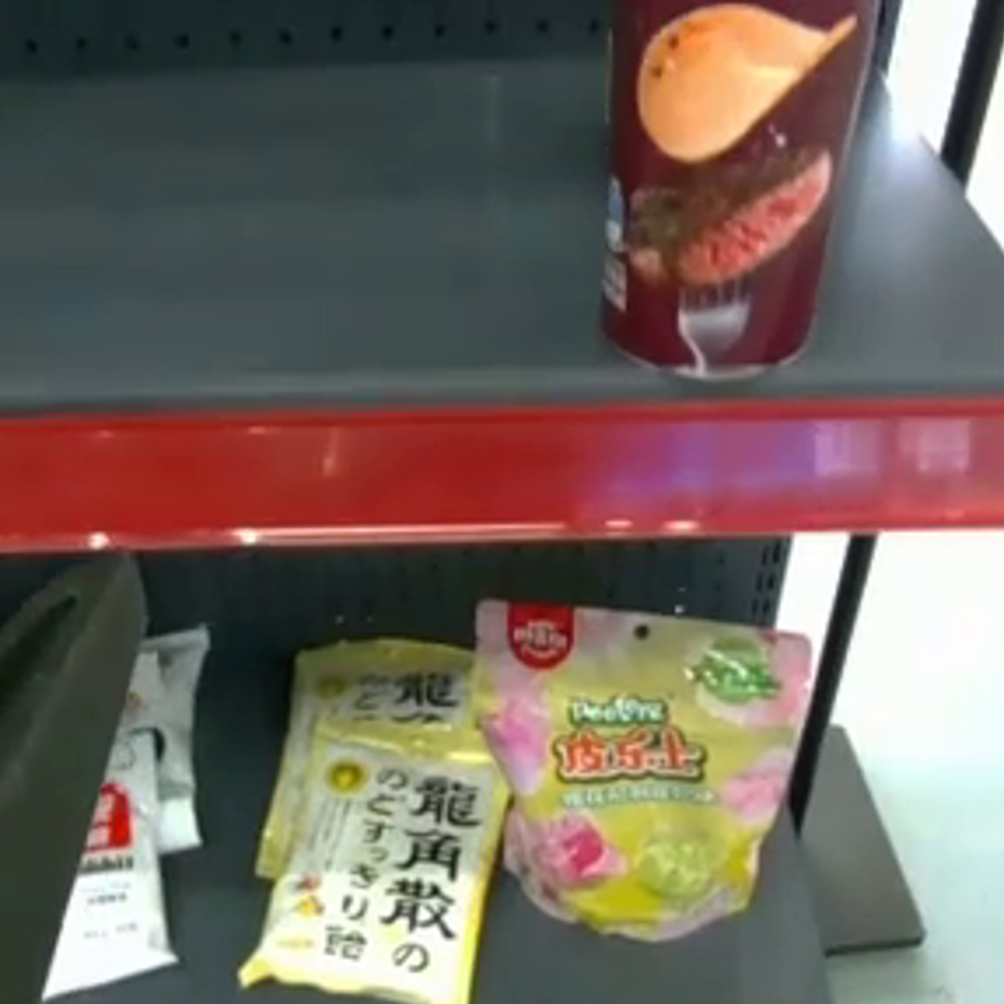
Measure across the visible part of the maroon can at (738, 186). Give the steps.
True size ≈ 6.0 cm
Edges: (610, 182), (830, 190)
Size in pixels = sqrt((830 - 610)^2 + (190 - 182)^2) = 220 px
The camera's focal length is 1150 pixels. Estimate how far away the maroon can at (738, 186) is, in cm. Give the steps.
Depth = focal length * true size / size in pixels = 1150 * 6.0 / 220 = 31.4 cm
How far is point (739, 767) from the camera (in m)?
0.605
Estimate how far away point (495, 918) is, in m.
0.692
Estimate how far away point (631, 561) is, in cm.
79.8
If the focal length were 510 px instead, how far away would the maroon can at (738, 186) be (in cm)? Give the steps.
Depth = focal length * true size / size in pixels = 510 * 6.0 / 220 = 13.9 cm
